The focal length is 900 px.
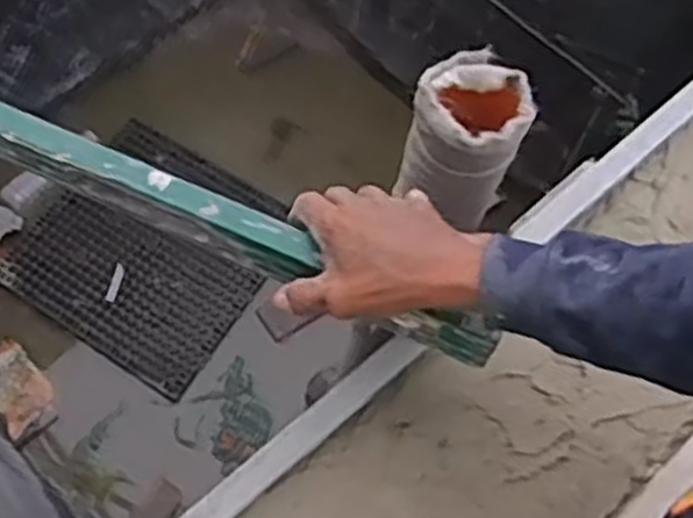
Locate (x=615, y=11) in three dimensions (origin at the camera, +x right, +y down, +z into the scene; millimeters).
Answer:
(437, -404, 1469)

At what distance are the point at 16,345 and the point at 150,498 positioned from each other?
436mm

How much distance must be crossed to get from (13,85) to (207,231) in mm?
1460

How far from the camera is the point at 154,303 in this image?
187.8 centimetres

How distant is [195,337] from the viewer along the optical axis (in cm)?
185.5

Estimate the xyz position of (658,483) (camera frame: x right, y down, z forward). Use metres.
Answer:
(0.220, 0.158, 0.659)

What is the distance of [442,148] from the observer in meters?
0.77

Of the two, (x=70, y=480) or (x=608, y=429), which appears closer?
(x=608, y=429)

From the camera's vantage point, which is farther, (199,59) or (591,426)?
(199,59)

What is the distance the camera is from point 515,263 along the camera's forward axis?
1.749 ft

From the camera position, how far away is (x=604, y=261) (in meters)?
0.51

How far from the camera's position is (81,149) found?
0.64m

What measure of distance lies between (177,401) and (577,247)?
1395 mm

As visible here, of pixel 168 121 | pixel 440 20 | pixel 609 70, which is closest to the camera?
pixel 609 70

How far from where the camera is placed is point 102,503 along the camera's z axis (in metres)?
1.70

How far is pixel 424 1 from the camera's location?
1830mm

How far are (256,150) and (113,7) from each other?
46.5cm

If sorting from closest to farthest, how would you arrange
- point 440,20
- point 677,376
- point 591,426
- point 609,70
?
point 677,376 → point 591,426 → point 609,70 → point 440,20

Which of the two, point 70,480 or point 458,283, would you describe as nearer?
point 458,283

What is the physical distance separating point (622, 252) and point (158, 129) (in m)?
1.70

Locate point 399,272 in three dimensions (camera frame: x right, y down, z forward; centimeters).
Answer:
(3.2, 0.8, 54.9)

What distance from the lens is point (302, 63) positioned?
215.7 centimetres

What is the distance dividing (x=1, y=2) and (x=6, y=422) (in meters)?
0.84
